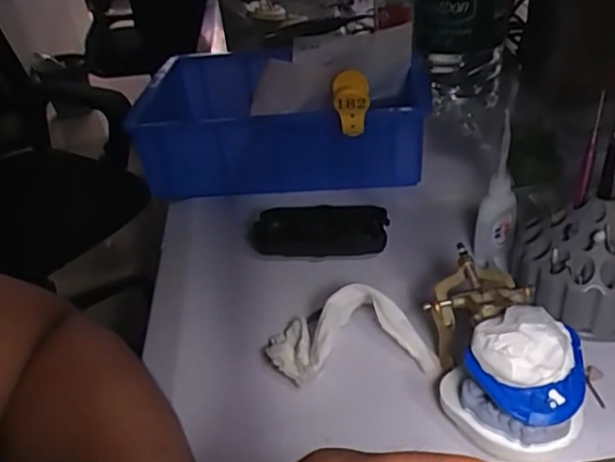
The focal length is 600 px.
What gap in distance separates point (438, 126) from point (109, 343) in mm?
472

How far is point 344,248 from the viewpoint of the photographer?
503 mm

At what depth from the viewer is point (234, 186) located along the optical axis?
23.85 inches

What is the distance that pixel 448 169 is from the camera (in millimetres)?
614

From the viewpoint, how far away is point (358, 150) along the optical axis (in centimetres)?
57.3

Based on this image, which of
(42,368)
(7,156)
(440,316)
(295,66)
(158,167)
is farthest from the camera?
(7,156)

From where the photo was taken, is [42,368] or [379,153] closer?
[42,368]

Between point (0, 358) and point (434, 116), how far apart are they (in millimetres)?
530

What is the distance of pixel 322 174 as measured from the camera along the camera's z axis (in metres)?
0.588

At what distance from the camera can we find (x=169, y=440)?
1.010ft

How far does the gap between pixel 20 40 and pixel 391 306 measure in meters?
2.549

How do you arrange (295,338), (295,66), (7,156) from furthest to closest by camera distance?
(7,156), (295,66), (295,338)

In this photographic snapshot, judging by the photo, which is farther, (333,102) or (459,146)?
(459,146)

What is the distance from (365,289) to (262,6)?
2.754 feet

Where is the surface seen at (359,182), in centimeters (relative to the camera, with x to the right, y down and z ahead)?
(5.2, -4.8, 59.2)

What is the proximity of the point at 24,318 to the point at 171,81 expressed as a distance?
1.358ft

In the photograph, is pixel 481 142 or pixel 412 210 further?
pixel 481 142

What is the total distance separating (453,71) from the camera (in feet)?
2.244

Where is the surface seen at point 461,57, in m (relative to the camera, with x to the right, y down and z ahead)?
(0.176, -0.197, 0.673)

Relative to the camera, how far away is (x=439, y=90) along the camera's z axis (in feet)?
2.301

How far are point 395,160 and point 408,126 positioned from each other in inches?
1.45

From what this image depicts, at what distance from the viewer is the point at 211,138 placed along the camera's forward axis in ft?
1.869

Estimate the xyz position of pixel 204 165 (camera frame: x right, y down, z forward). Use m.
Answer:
(-0.102, -0.065, 0.594)
